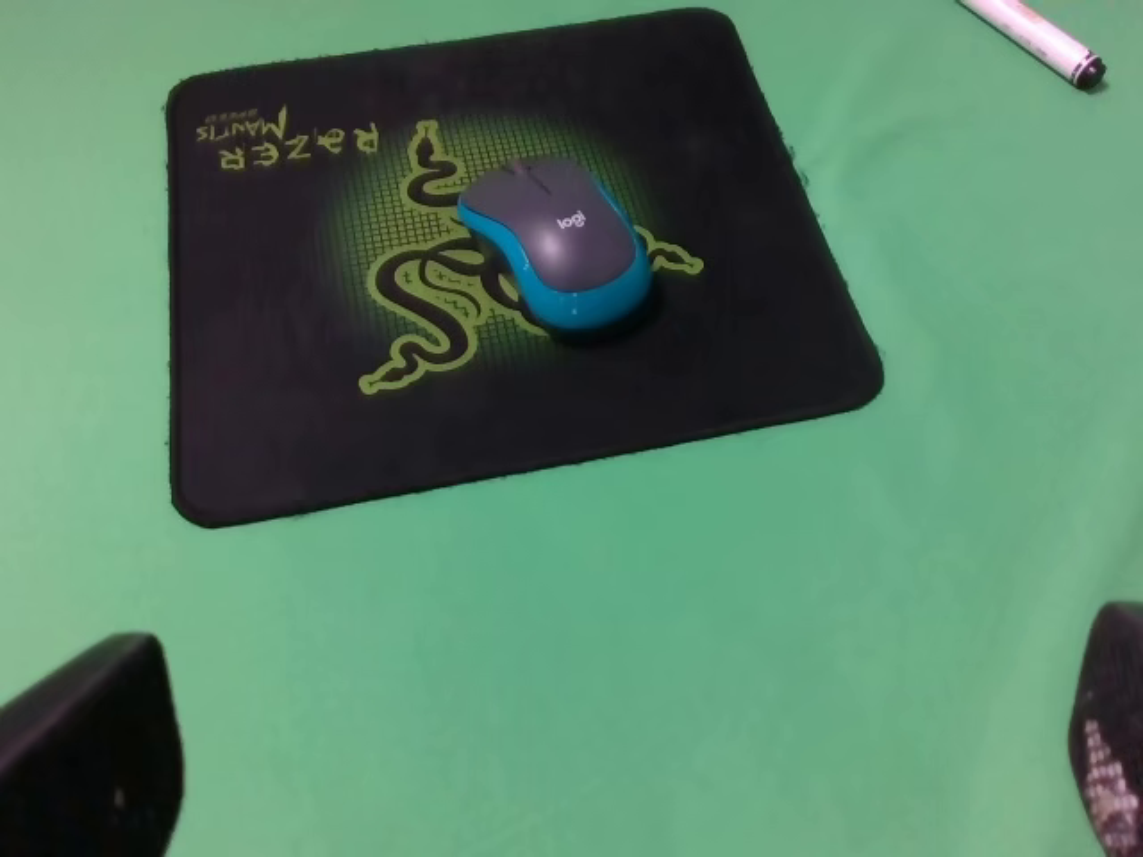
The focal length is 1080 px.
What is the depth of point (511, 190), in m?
0.44
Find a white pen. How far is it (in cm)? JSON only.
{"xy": [1077, 63], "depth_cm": 51.0}
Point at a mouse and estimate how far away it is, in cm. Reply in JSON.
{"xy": [574, 250], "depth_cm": 41.7}
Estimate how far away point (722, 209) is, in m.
0.47
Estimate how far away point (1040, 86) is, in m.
0.52
